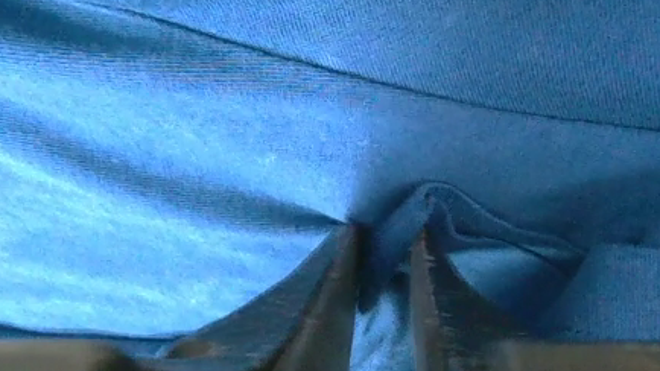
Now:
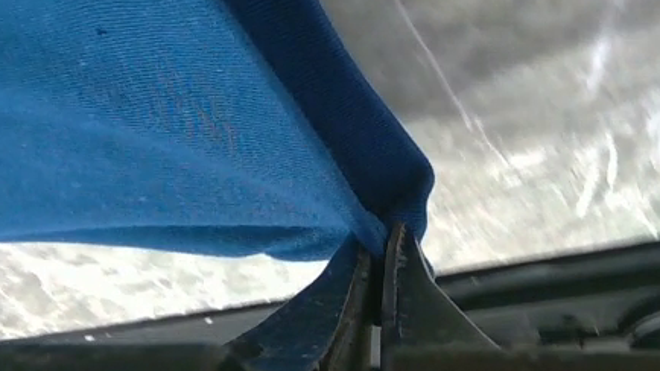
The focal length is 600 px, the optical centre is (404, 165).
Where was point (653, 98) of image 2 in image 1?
out of view
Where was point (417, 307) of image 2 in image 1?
on the gripper
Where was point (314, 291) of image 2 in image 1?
on the gripper
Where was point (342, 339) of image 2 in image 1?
on the gripper
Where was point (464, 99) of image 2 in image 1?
out of view
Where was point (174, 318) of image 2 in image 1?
out of view
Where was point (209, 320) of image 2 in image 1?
out of view
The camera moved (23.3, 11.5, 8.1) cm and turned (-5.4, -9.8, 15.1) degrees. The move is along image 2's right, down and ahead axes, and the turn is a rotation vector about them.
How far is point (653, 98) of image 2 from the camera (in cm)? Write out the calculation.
In image 1: out of view, so can't triangulate
Depth by eye ≈ 16.5 cm
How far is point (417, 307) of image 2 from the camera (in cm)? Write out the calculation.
In image 1: it moves with the camera, so can't triangulate
Depth by eye ≈ 9.3 cm
